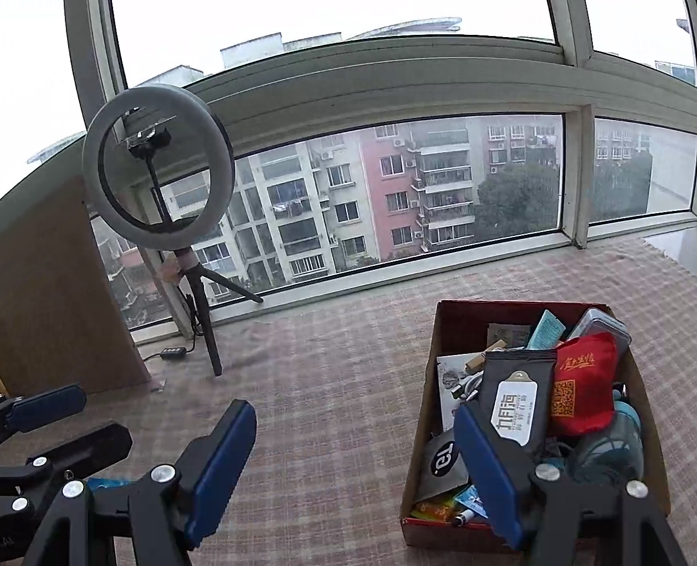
Distance of the spot at pixel <447, 212> from the lens?
The spot at pixel <447, 212> appears at a camera distance of 665 millimetres.
Is the spot at pixel <259, 201> more in the foreground than the spot at pixel <343, 548>?
no
Which is nearer in depth, the spot at pixel <63, 303> or the spot at pixel <464, 232>?
Of the spot at pixel <63, 303> and the spot at pixel <464, 232>, the camera is closer to the spot at pixel <63, 303>.
distance the spot at pixel <305, 233> and the spot at pixel <63, 303>
The distance from the spot at pixel <305, 233> to the spot at pixel <63, 303> is 513 millimetres.
How far away from the viewer does the spot at pixel <305, 233> sit?
The distance from the camera to the spot at pixel <305, 233> is 655 millimetres.
how far away is the spot at pixel <467, 169> from the camera in this shot
The range from the camera to the spot at pixel <467, 169> is 622 millimetres.
The spot at pixel <467, 169> from the spot at pixel <447, 212>, distance?
A straight line from the spot at pixel <467, 169> to the spot at pixel <447, 212> would be 100 millimetres long.
